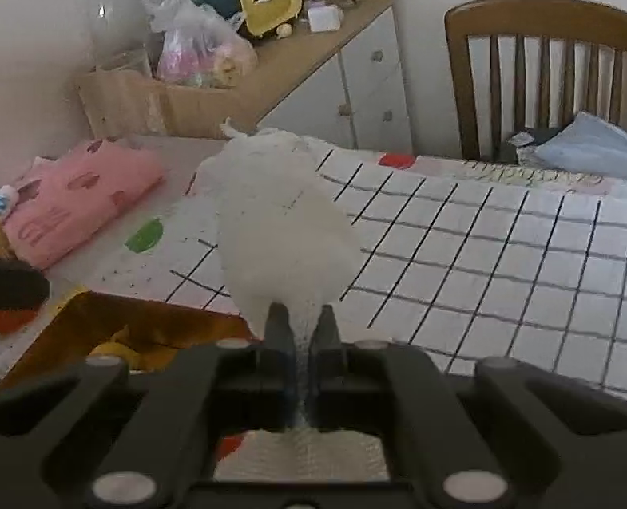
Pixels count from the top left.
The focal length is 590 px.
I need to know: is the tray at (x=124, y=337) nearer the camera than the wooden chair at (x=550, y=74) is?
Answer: Yep
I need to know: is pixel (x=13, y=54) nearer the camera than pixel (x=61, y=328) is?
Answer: Nope
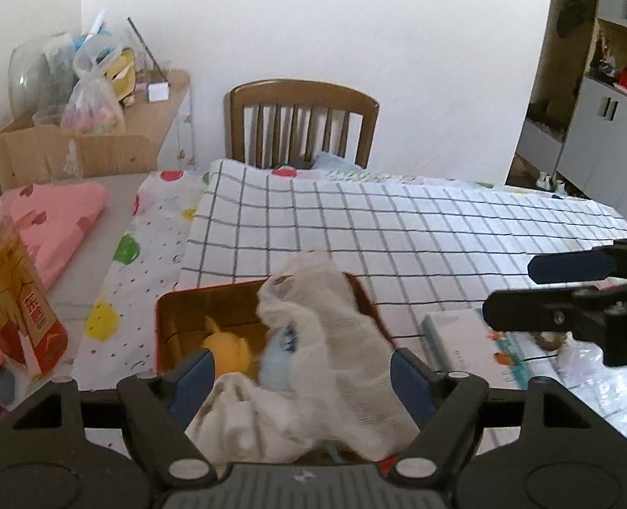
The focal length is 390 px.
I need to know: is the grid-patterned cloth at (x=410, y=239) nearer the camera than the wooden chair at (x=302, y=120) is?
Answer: Yep
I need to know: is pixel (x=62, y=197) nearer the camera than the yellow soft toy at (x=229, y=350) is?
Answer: Nope
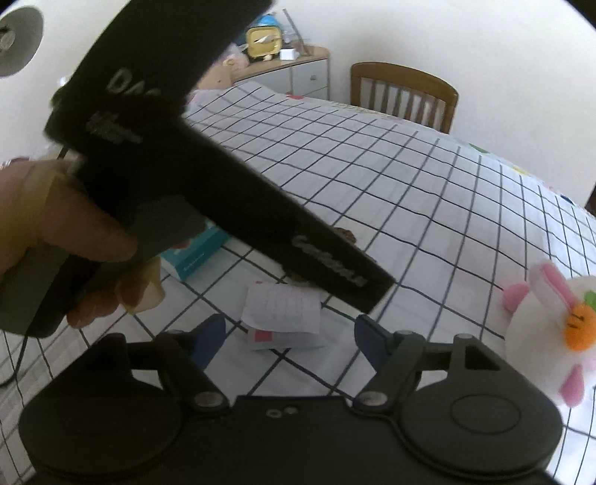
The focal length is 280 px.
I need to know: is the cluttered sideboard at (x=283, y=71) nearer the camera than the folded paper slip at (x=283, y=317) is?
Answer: Nope
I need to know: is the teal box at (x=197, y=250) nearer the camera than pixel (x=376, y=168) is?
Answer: Yep
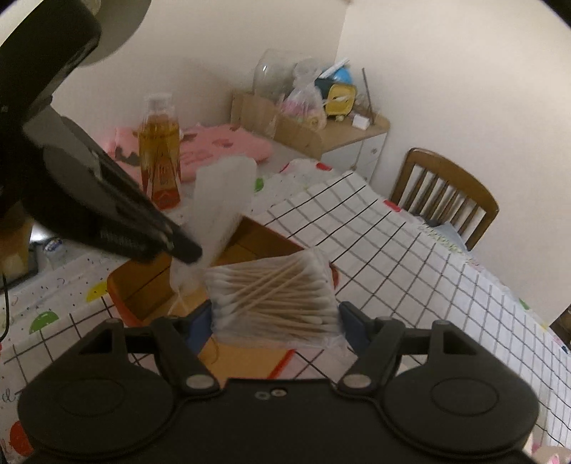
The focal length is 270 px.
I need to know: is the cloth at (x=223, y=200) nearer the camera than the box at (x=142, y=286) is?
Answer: Yep
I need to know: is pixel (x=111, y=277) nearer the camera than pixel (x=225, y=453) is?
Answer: Nope
